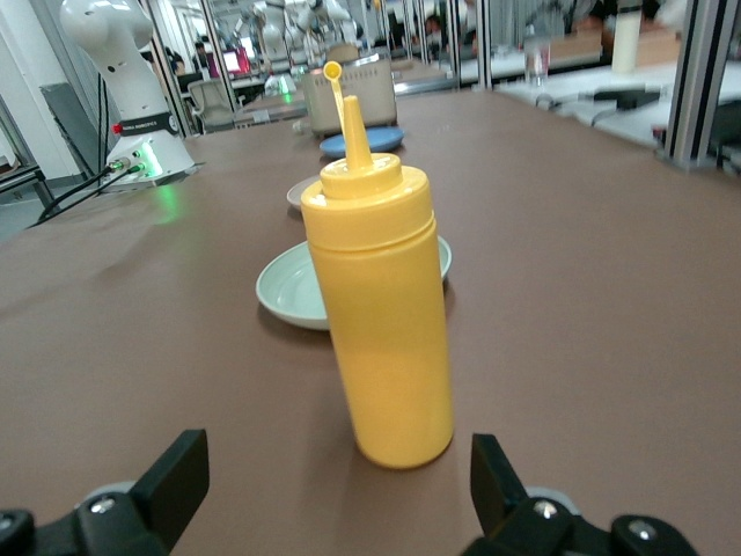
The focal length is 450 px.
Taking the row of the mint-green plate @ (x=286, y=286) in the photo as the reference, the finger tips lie below it.
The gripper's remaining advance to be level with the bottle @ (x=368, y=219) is 2.9cm.
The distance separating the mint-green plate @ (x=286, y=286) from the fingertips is 32.3cm.
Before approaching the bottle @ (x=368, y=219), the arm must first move 0.9cm right and 8.2cm up.
